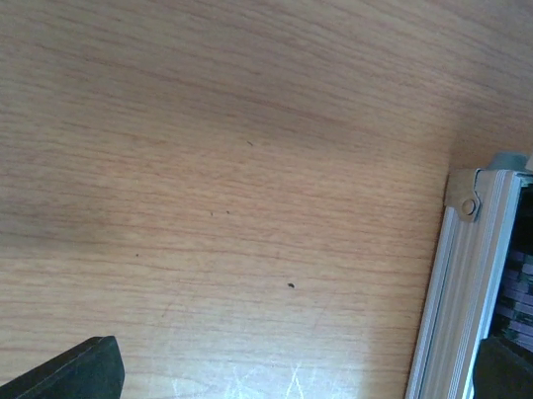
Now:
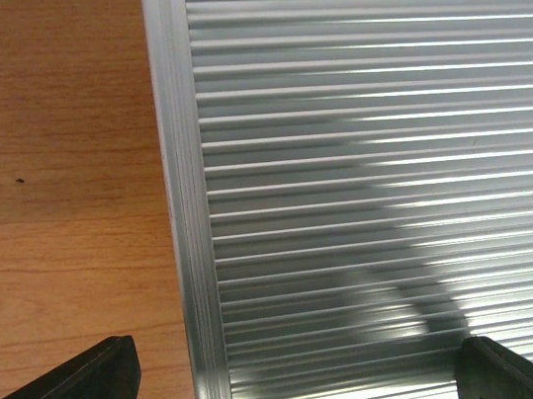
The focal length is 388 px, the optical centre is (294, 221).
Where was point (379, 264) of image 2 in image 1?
out of view
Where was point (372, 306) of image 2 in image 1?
out of view
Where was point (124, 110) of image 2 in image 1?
[389, 239]
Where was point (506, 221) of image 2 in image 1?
out of view
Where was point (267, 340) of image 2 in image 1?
out of view
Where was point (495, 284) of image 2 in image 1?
out of view
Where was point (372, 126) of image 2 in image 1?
out of view
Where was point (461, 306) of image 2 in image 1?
out of view
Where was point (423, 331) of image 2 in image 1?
out of view
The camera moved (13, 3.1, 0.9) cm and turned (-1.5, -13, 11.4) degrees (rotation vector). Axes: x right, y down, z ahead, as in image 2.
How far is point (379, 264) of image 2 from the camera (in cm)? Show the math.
Match in image 1: out of view, so can't triangulate
Depth by eye ≈ 9.2 cm
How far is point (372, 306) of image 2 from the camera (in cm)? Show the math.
Match in image 1: out of view, so can't triangulate
Depth by eye ≈ 9.4 cm
